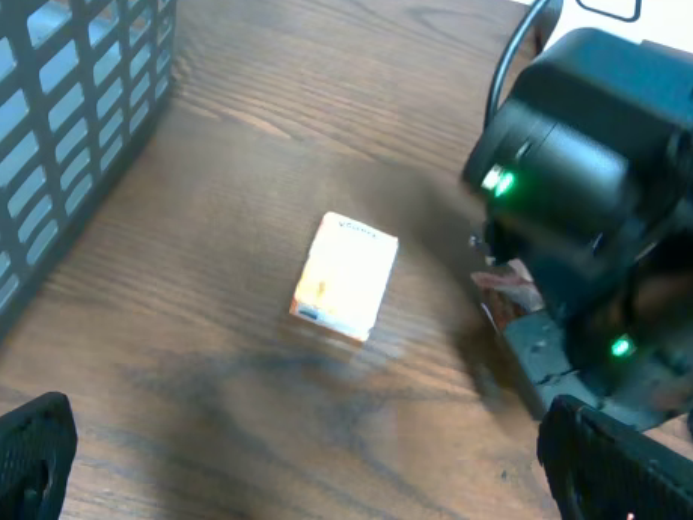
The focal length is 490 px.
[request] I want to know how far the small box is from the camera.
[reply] Approximately 311mm.
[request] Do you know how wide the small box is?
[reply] Approximately 52mm.
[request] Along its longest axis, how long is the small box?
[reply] Best guess, 75mm.
